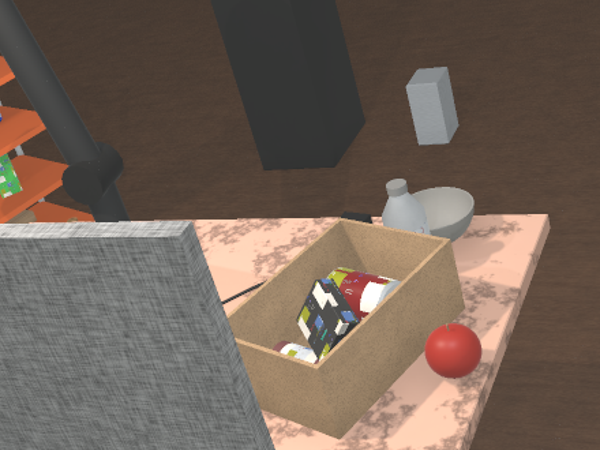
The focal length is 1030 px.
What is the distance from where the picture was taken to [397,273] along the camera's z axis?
1.542m

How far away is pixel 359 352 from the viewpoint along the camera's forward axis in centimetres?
132.3

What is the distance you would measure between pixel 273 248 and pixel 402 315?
0.447 metres

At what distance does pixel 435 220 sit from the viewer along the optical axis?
170.7cm

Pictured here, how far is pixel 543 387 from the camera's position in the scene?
220.2 cm

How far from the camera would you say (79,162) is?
1.732 m

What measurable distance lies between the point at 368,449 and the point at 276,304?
280 millimetres

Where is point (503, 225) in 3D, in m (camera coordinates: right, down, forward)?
(0.324, 0.002, 1.656)

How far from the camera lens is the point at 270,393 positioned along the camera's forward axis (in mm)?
1373

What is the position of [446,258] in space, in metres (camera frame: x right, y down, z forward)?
(0.203, 0.047, 1.439)

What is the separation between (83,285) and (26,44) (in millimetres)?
997

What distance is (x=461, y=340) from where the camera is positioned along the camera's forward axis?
52.51 inches

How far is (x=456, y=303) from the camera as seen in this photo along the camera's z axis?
1476mm

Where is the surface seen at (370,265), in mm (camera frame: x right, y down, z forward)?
(107, 62, 1573)

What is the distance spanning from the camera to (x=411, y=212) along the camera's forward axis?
59.58 inches

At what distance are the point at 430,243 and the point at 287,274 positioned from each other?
0.209m
